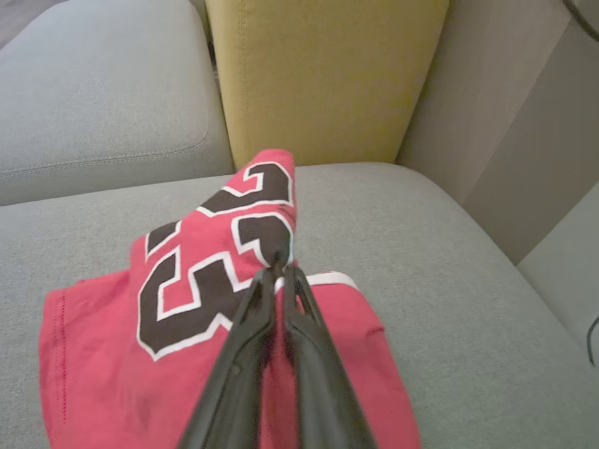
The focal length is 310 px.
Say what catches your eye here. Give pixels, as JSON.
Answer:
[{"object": "garment", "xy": [87, 375]}]

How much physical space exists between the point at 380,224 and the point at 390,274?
0.262ft

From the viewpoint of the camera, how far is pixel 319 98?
454 millimetres

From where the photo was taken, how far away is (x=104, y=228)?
1.119 feet

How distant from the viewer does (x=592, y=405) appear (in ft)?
0.77

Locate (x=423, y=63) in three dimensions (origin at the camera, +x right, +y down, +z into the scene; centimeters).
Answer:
(16.8, -21.9, 44.8)

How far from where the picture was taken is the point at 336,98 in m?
0.46

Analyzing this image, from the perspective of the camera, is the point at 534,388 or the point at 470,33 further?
the point at 470,33

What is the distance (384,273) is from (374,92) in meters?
0.28

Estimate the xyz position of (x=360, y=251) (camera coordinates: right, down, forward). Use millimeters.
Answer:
(66, 30, 338)

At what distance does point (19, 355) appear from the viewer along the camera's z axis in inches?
8.67

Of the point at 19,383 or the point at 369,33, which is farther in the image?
the point at 369,33

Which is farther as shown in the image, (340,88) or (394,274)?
(340,88)

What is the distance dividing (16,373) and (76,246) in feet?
0.47

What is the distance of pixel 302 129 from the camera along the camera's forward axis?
482mm

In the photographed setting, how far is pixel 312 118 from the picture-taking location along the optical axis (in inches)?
18.64

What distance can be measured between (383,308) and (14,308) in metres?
0.34

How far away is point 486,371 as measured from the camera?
0.25m
